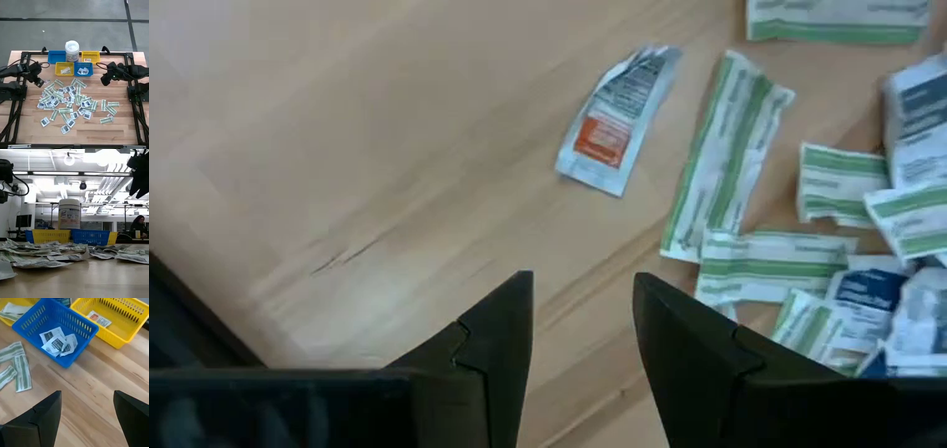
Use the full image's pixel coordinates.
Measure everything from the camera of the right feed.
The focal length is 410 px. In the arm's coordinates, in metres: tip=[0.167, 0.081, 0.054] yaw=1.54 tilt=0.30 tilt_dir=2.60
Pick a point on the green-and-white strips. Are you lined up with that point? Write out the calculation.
Green-and-white strips: pixel (723, 149)
Going straight down, the gripper lands at: (553, 260)
Gap right in the picture ≈ 0.072 m
Gap up in the picture ≈ 0.047 m
Picture right, in the arm's axes = (cos(yaw), sin(yaw)) = (cos(1.54), sin(1.54)) = (0.031, 1.000)
Picture up, in the arm's axes = (-sin(yaw), cos(yaw)) = (-1.000, 0.031)
Move = gap right × picture right + gap up × picture up = 0.072 × (0.031, 1.000) + 0.047 × (-1.000, 0.031) = (-0.045, 0.073) m
Target = tip + move = (0.167, 0.081) + (-0.045, 0.073) = (0.122, 0.154) m
Distance to move = √((-0.045)² + 0.073²) = 0.086 m
Lined up (within 0.02 m)? 0.086 ≥ 0.02, so no
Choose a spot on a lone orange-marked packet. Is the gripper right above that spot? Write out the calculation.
Lone orange-marked packet: pixel (613, 118)
Going straight down, the gripper lands at: (553, 260)
Gap right in the picture ≈ 0.023 m
Gap up in the picture ≈ 0.058 m
Picture right, in the arm's axes = (cos(yaw), sin(yaw)) = (cos(1.54), sin(1.54)) = (0.031, 1.000)
Picture up, in the arm's axes = (-sin(yaw), cos(yaw)) = (-1.000, 0.031)
Move = gap right × picture right + gap up × picture up = 0.023 × (0.031, 1.000) + 0.058 × (-1.000, 0.031) = (-0.057, 0.025) m
Target = tip + move = (0.167, 0.081) + (-0.057, 0.025) = (0.110, 0.106) m
Distance to move = √((-0.057)² + 0.025²) = 0.062 m
Lined up (within 0.02 m)? 0.062 ≥ 0.02, so no
